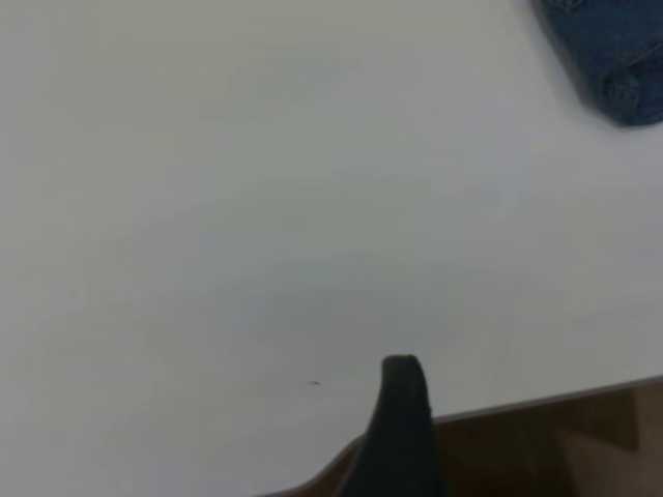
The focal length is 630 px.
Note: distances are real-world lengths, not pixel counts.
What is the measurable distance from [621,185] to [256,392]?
27.1 centimetres

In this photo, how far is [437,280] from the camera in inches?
16.34

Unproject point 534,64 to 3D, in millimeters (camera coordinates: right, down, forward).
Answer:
(140, -138, 459)

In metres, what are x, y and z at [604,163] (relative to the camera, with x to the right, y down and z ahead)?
(0.177, -0.062, 0.426)

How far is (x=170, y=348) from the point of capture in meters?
0.399

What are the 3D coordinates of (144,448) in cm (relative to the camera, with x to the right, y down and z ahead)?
(-11.1, 11.1, 36.6)

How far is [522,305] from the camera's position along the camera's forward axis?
40.3 cm

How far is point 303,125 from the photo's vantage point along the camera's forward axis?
46.4cm

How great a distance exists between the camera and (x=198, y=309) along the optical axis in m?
0.412

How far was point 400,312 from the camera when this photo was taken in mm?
405

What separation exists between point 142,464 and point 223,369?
6.9cm

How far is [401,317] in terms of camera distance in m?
0.403

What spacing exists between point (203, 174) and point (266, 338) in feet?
0.434

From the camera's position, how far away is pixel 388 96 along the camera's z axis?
0.458 metres

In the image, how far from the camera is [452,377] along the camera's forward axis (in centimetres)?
38.1

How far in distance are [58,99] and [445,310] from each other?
325mm

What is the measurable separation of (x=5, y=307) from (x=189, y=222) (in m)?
0.129

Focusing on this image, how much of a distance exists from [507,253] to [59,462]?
0.301 m
